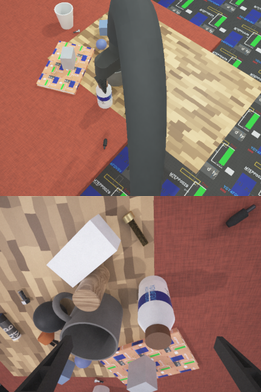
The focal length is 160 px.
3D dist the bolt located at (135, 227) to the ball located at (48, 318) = 19.7 centimeters
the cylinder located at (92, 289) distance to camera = 20.0 centimeters
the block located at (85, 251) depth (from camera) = 20.2 centimeters
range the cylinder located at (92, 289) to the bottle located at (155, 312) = 8.3 centimeters
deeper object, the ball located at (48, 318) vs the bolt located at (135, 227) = The ball
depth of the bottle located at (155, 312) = 19.5 centimeters
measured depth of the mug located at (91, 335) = 31.5 centimeters
